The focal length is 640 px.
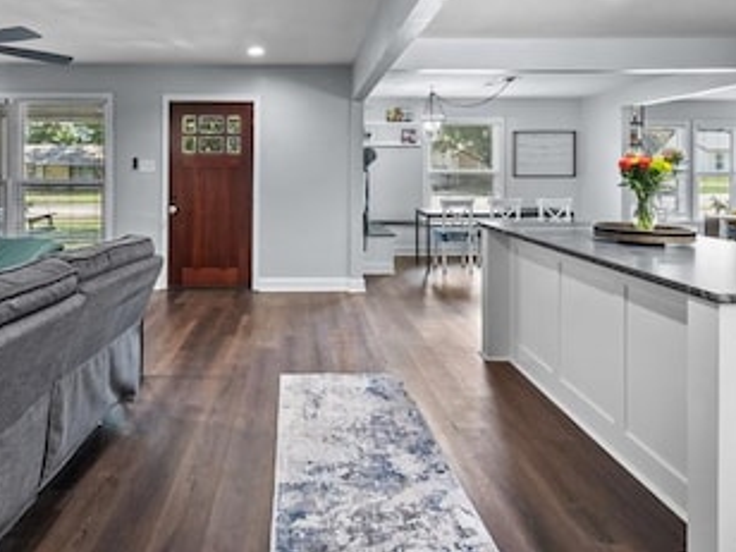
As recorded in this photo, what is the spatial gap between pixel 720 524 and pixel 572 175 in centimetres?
797

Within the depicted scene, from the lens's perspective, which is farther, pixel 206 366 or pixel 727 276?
pixel 206 366

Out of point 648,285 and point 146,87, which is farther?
point 146,87

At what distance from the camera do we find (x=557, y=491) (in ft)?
8.63

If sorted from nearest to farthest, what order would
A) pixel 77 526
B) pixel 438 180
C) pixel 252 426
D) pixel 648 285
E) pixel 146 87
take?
pixel 77 526, pixel 648 285, pixel 252 426, pixel 146 87, pixel 438 180

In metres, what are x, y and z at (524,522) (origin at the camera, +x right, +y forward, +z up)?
(0.50, 2.40, -0.80)

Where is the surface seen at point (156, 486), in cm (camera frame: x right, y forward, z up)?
(-82, 249, -78)

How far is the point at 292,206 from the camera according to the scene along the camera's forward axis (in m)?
6.46

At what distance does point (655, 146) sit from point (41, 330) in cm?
901

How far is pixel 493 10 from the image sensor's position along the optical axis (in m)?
4.03

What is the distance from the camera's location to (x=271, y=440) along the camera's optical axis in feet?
9.59

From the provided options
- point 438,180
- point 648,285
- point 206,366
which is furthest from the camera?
point 438,180

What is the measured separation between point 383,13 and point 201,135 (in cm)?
309

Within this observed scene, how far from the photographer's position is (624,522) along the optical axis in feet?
8.01

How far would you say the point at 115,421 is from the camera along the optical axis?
3053 mm

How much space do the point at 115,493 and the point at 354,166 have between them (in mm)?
4505

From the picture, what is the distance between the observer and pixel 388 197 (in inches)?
372

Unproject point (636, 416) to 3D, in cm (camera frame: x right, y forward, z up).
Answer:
(101, 274, -51)

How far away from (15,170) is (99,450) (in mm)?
4587

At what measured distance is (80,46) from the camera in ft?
16.7

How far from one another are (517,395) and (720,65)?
3.33 metres

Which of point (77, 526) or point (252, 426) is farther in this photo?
point (252, 426)

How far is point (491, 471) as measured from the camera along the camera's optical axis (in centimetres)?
274
